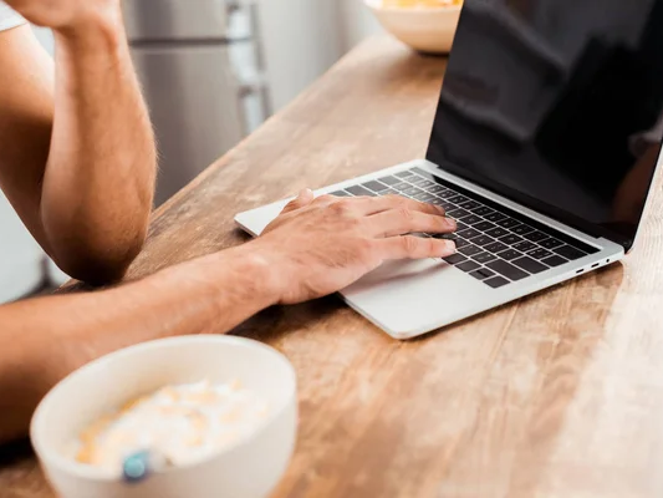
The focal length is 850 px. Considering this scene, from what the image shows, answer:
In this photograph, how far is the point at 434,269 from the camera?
0.78 metres

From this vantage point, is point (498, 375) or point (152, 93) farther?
point (152, 93)

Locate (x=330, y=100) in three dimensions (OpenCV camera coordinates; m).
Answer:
(0.00, -0.25, 1.43)

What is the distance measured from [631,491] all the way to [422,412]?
153 mm

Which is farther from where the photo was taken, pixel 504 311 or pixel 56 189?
pixel 56 189

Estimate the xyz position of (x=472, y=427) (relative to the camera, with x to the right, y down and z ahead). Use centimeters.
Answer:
(10, 12, 59)

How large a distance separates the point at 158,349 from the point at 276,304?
0.26 meters

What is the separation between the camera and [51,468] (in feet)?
1.42

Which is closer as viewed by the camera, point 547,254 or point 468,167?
point 547,254

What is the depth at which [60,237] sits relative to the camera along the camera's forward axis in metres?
0.94

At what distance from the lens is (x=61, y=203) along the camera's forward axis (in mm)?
938

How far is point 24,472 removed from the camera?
1.92 feet

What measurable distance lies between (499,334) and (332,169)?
48cm

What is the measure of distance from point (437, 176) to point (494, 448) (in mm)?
513

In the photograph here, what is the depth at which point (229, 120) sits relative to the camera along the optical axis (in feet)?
8.26

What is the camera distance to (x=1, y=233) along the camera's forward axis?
2518mm

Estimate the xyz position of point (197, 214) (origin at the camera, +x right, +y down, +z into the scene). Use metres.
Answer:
(-0.16, -0.04, 1.02)

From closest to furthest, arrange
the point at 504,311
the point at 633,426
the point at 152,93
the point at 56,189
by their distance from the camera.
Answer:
the point at 633,426 → the point at 504,311 → the point at 56,189 → the point at 152,93

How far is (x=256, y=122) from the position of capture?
254 centimetres

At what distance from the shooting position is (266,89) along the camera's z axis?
2525mm

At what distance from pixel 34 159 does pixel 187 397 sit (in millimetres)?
599

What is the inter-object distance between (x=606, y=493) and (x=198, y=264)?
38 cm

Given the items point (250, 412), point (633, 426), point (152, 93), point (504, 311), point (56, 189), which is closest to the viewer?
point (250, 412)
